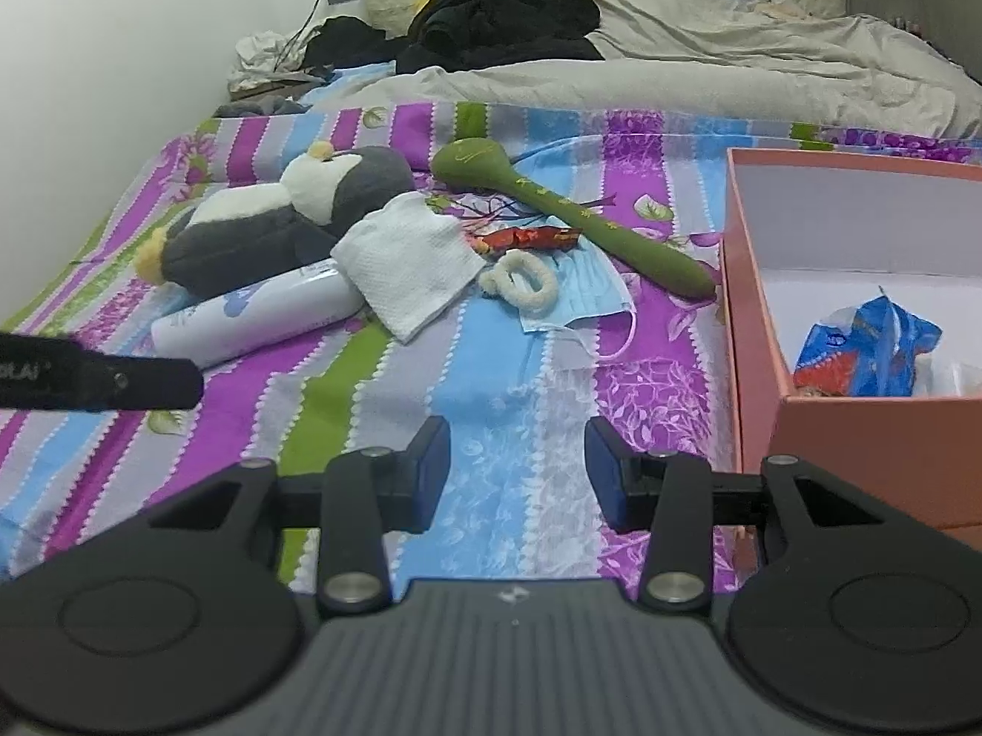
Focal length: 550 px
If the plush penguin is handed over to where the blue face mask sits, which way does it travel in the image, right or left? Format: JSON -> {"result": "right"}
Is the list [the plush penguin, the blue face mask] already sorted by image x from largest to smallest, with x growing rightward? Format: JSON -> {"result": "no"}
